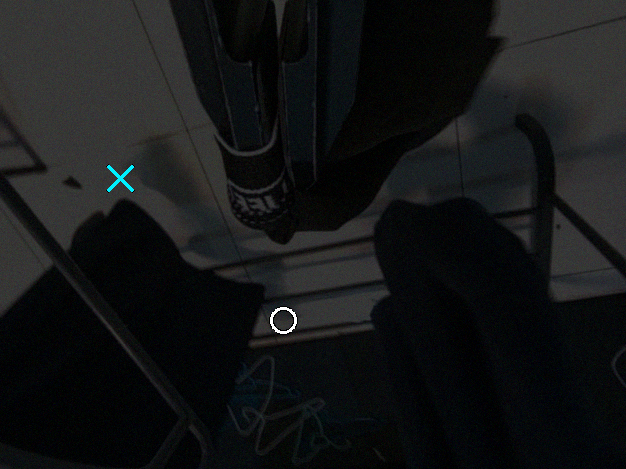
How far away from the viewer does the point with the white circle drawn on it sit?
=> About 1.162 m from the camera.
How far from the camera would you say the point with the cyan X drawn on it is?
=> I'd estimate 0.990 m.
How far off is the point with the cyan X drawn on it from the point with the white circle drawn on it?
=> About 0.582 m apart.
